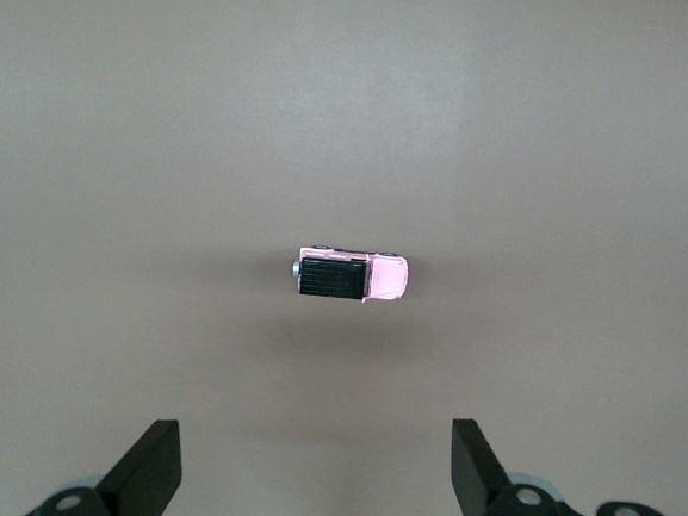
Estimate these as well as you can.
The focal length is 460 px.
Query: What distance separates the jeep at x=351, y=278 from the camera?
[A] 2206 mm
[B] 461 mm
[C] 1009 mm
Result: [B] 461 mm
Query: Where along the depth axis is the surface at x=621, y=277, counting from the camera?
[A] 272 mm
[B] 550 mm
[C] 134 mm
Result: [B] 550 mm
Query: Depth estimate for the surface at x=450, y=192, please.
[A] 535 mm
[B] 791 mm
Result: [A] 535 mm
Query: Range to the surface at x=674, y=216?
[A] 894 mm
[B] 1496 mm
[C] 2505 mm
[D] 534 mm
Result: [D] 534 mm
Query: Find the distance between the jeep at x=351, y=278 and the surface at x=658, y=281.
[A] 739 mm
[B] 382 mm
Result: [B] 382 mm
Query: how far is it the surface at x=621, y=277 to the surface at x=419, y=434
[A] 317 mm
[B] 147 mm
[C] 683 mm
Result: [A] 317 mm
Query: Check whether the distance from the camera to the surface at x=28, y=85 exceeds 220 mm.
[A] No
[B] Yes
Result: [B] Yes
